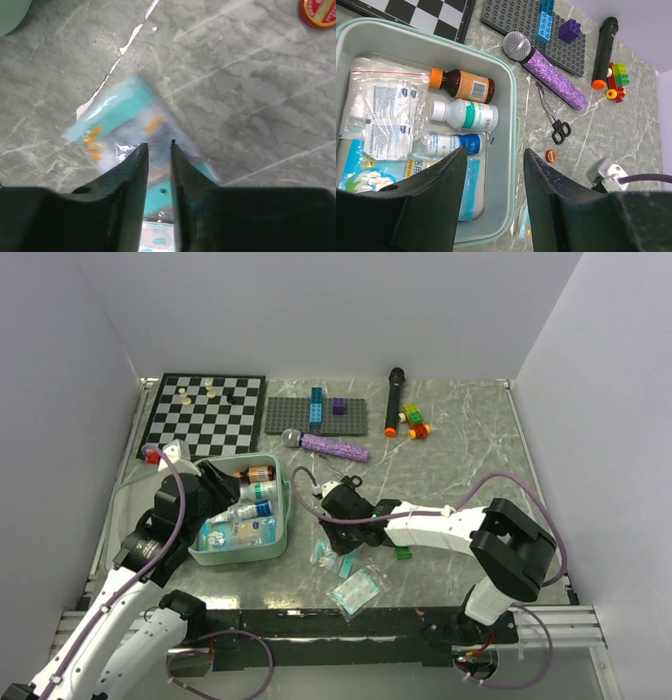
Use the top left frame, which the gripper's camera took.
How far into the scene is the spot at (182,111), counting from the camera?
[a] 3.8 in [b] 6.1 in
[b] 6.1 in
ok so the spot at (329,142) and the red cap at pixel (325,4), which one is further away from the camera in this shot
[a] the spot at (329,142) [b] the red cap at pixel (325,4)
[a] the spot at (329,142)
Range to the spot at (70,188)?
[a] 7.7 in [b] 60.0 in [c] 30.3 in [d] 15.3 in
[a] 7.7 in
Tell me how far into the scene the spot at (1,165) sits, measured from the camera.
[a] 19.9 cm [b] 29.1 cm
[a] 19.9 cm
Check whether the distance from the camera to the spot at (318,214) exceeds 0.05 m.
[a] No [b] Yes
[a] No
